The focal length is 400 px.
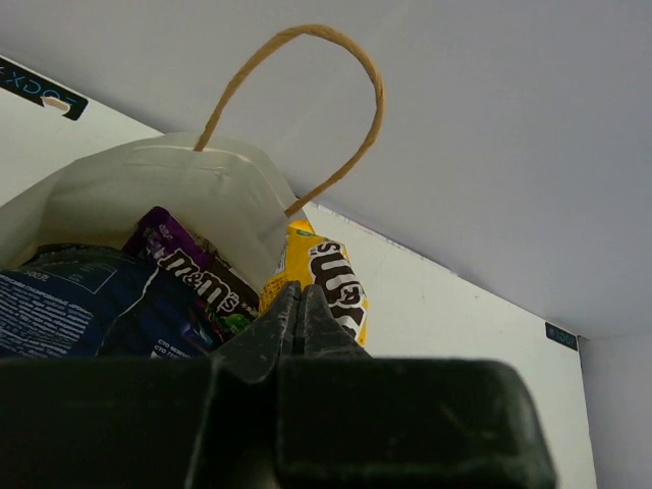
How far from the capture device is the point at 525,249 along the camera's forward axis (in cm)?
61.2

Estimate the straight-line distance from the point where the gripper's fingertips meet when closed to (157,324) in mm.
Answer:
113

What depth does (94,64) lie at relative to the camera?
0.436 m

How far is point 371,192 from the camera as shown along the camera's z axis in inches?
22.05

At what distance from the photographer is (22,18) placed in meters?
0.397

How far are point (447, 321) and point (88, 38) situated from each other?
615 millimetres

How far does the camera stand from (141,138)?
48.0 cm

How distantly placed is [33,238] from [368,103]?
12.92 inches

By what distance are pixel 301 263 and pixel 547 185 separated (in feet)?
1.405

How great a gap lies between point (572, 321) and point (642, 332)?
0.134 metres

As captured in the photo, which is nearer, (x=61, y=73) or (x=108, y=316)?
(x=108, y=316)

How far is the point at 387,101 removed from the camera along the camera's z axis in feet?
1.373

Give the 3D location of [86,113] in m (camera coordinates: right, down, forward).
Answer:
(-0.268, -0.156, 0.457)

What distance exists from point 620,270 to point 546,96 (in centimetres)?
38.9

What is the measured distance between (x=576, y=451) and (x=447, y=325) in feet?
1.187

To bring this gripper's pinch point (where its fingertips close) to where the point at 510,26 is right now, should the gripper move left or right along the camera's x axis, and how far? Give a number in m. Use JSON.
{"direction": "right", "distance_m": 0.165}

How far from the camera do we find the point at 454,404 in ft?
0.104

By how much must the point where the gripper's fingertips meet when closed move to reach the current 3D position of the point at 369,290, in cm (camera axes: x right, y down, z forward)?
(8.1, 4.6, 44.5)

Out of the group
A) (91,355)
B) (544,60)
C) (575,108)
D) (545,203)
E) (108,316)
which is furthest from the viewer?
(545,203)

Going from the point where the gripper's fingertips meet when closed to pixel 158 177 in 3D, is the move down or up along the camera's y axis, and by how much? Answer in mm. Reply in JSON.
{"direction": "up", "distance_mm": 62}

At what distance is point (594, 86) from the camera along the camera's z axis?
1.183ft

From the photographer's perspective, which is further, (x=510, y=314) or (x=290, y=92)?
(x=510, y=314)

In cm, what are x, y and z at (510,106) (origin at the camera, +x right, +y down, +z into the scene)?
(19.2, -14.2, 39.5)

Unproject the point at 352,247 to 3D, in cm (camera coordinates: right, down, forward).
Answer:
(5.2, -0.2, 60.4)

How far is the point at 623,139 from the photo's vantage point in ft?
1.325

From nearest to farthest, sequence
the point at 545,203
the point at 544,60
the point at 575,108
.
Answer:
the point at 544,60
the point at 575,108
the point at 545,203
